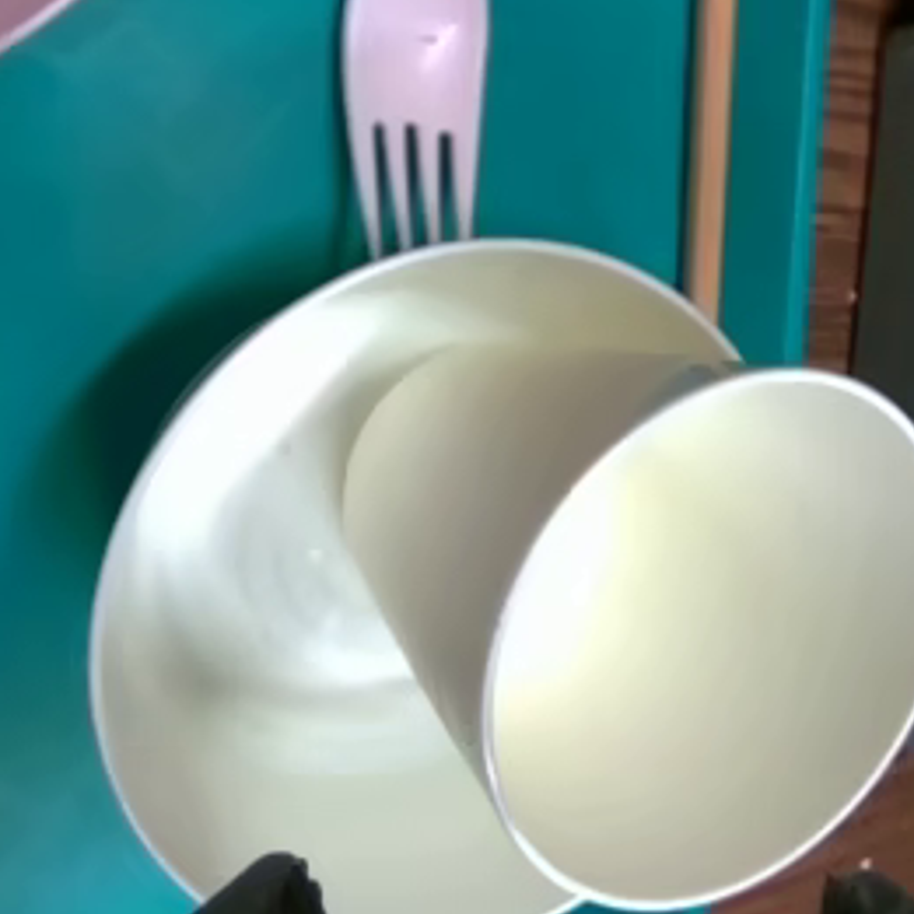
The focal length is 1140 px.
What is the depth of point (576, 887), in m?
0.14
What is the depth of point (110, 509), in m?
0.19
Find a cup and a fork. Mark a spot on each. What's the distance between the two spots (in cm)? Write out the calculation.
Cup: at (653, 544), depth: about 20.5 cm
Fork: at (418, 22), depth: about 18.7 cm
Offset across the image: about 9.5 cm
Depth offset = 20.5 - 18.7 = 1.8 cm
Straight-line distance = sqrt(offset across the image^2 + depth offset^2) = sqrt(9.5^2 + 1.8^2) = 9.7 cm
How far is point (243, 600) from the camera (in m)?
0.20
